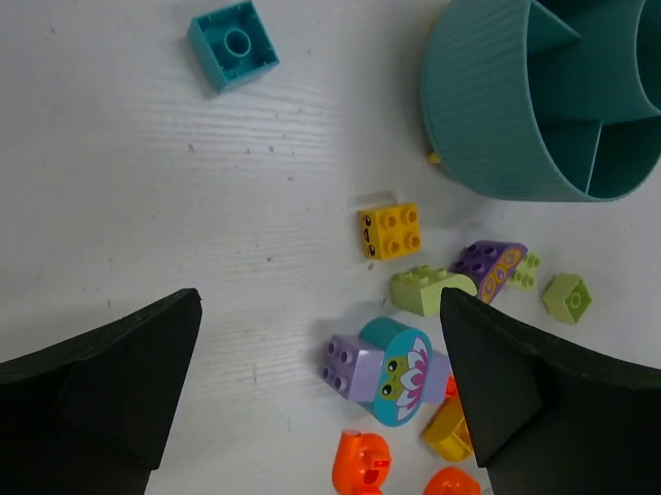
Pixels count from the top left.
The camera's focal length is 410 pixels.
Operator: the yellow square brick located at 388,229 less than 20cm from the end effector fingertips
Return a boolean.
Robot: true
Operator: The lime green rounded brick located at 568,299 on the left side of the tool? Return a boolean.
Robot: false
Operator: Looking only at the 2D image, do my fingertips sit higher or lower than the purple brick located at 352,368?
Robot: higher
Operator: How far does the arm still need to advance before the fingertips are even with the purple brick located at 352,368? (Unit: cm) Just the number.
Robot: 1.4
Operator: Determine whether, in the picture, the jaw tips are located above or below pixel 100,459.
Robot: above
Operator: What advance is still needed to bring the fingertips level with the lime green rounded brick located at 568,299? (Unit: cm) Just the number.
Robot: 10.5
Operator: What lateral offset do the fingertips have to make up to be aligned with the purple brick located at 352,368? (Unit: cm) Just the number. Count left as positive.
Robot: -1.7
